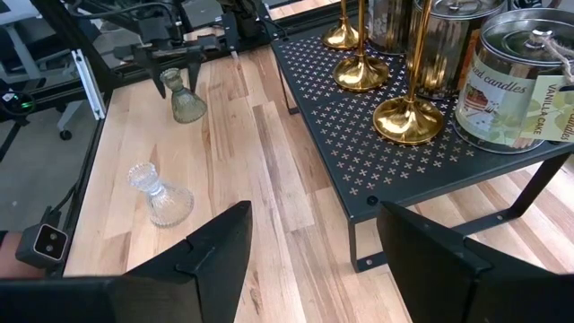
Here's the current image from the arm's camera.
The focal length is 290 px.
What's the difference between how far point x=139, y=137 is and how far point x=323, y=144 is from the camera?
=> 27.8 centimetres
Less than 80 centimetres between the lens and point x=29, y=38?
=> Nope
Check if point x=382, y=222 is closer to camera than point x=315, y=100.
=> Yep
Given point x=269, y=101 and point x=30, y=247, return the one farther from the camera.
=> Point x=269, y=101
